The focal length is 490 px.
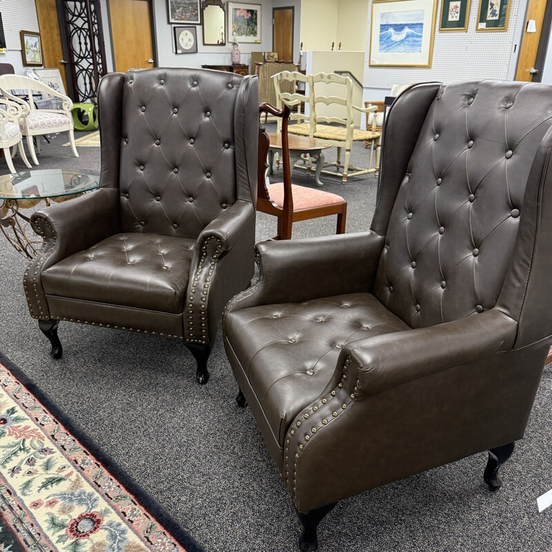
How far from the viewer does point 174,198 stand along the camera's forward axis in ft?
7.66

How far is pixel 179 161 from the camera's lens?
2299 millimetres

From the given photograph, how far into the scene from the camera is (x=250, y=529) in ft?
4.52

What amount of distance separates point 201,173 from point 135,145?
14.0 inches

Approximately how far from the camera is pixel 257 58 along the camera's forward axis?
10898mm

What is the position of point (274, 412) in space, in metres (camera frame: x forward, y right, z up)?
(1.26, 0.00, -0.35)

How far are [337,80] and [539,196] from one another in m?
3.86

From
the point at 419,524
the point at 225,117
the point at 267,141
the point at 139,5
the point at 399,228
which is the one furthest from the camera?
the point at 139,5

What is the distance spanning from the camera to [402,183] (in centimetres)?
176

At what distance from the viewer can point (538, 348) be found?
129 centimetres

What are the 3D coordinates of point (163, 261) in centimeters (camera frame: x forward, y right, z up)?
(207, -48, 6)

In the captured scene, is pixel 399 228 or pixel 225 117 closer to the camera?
pixel 399 228

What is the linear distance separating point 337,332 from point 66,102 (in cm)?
592

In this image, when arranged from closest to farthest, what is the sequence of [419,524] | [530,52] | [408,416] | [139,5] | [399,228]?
[408,416]
[419,524]
[399,228]
[530,52]
[139,5]

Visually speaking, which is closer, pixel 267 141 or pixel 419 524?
pixel 419 524

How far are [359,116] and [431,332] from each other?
23.4ft

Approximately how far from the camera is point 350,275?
180cm

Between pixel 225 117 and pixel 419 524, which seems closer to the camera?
pixel 419 524

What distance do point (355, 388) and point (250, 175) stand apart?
1368 mm

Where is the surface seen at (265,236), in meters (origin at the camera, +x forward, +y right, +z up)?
(3.72, -0.08, 0.30)

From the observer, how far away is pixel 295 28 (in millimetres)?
10688

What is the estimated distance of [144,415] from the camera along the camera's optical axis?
5.98 feet

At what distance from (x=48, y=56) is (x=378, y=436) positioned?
906 centimetres
